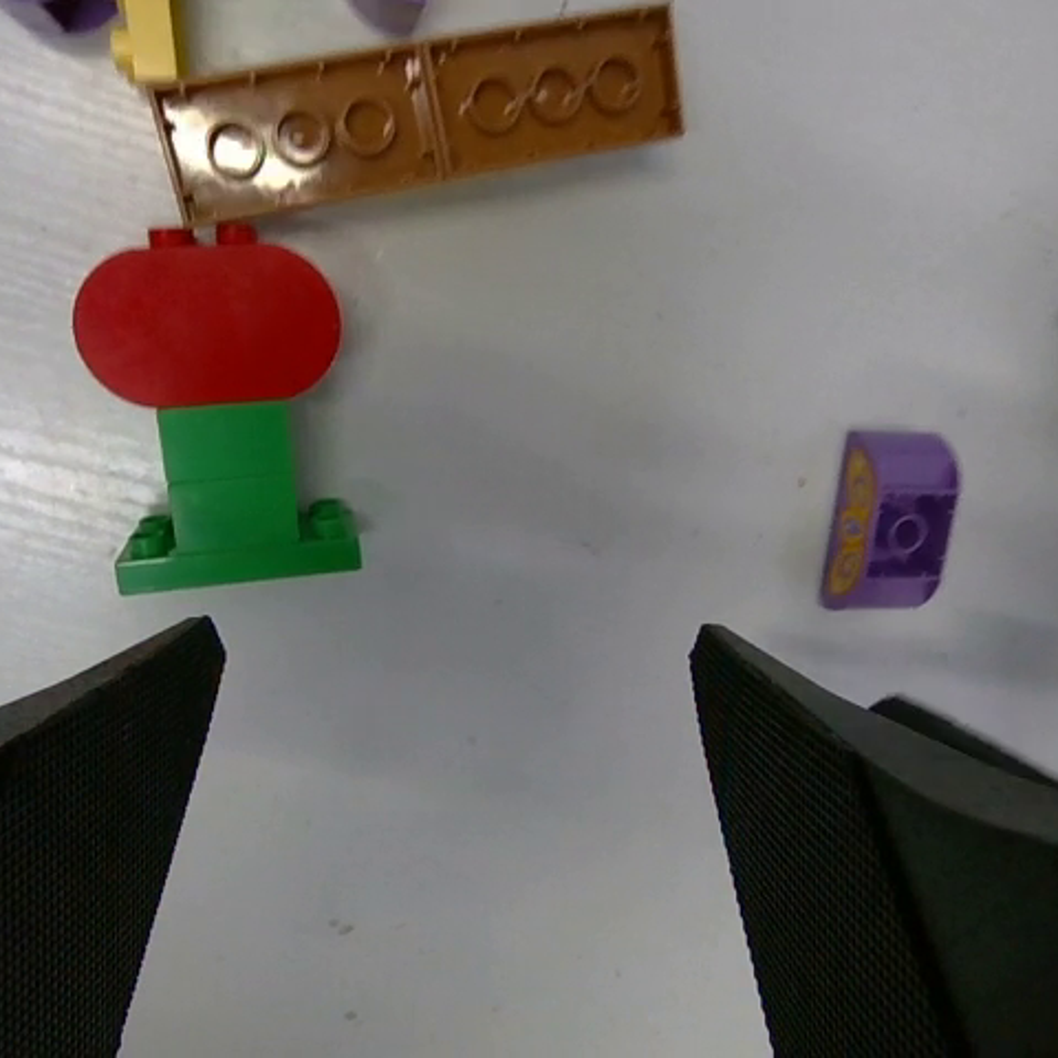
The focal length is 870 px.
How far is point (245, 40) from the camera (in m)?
0.222
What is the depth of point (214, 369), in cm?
21.4
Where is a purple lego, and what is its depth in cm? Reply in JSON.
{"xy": [898, 490], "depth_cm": 27.5}
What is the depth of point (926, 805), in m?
0.075
